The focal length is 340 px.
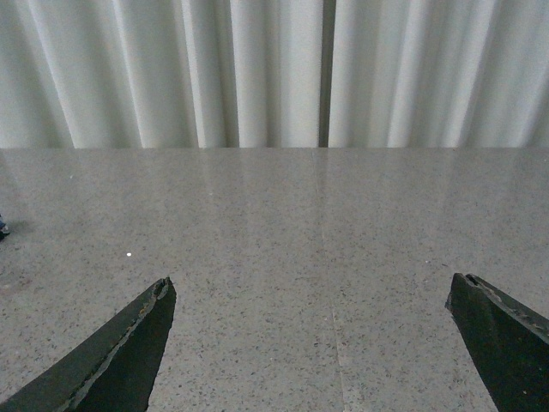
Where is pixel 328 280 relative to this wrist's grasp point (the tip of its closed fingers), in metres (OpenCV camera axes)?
(0.047, 0.048, 0.243)

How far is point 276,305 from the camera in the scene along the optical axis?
0.314 metres

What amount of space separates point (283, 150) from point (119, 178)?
0.299m

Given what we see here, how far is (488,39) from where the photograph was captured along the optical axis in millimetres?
581

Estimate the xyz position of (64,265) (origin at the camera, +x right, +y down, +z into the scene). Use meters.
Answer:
(-0.227, 0.060, 0.367)

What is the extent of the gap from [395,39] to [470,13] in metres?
0.124

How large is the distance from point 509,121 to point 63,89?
862 mm

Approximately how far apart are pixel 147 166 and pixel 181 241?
0.256 m

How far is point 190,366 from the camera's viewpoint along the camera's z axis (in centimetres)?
25.9

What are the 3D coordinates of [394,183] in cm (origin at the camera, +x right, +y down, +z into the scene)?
(18.9, -4.2, 53.9)

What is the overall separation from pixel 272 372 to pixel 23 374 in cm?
18.8

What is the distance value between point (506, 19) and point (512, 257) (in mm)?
455

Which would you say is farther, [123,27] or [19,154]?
[19,154]

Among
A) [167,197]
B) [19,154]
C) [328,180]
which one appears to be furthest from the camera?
[19,154]

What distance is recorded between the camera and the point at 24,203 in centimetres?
49.0

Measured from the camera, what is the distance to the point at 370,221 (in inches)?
17.30

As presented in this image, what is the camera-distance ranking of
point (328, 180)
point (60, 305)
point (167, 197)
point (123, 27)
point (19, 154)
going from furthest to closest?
1. point (19, 154)
2. point (123, 27)
3. point (328, 180)
4. point (167, 197)
5. point (60, 305)

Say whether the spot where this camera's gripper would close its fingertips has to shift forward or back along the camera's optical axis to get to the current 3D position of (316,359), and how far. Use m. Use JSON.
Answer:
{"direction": "forward", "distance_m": 0.164}

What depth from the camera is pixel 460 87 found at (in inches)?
24.95

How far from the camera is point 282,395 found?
0.240 meters

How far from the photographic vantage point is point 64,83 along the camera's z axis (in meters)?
0.633

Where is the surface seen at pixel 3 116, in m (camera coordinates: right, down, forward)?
(-0.538, -0.186, 0.670)

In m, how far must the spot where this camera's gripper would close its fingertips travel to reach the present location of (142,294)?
0.044

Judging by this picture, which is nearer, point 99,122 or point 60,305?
point 60,305

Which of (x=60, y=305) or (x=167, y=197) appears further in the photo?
(x=167, y=197)

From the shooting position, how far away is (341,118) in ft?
2.211

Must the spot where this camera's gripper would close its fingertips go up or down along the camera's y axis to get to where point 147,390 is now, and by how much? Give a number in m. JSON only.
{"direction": "down", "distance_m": 0.022}
